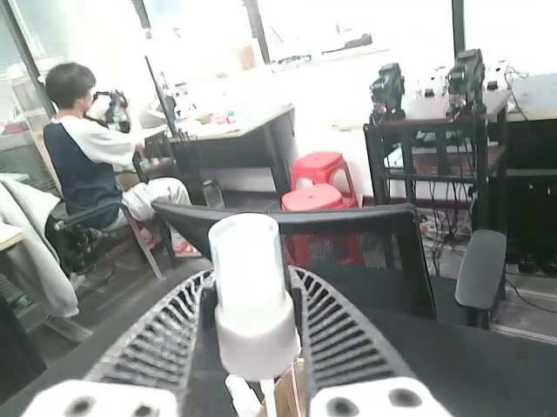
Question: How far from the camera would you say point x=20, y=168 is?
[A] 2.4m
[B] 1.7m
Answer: A

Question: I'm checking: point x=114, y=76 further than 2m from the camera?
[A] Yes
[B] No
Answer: A

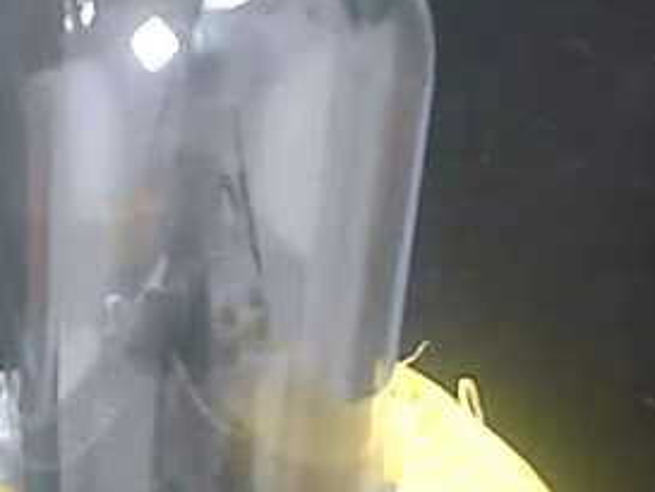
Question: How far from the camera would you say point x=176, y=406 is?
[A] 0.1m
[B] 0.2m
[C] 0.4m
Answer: A

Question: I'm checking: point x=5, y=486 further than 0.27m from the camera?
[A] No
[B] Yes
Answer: A

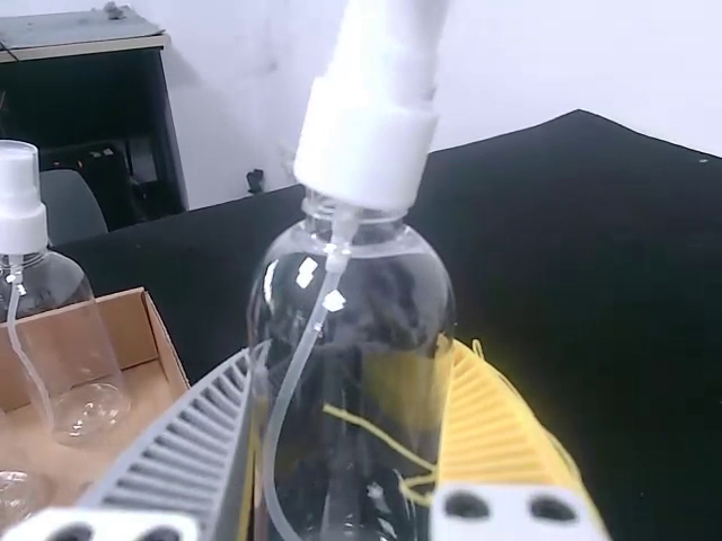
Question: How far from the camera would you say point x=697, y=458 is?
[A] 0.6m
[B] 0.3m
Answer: B

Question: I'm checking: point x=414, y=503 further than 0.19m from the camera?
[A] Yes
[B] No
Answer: B

